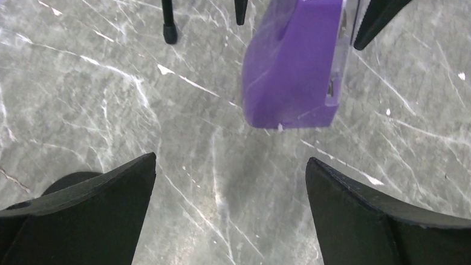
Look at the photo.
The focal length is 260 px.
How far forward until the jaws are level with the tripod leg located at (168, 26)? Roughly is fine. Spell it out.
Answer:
two hundred thirty-eight millimetres
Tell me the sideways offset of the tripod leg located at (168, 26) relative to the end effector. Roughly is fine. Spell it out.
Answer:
ninety millimetres left
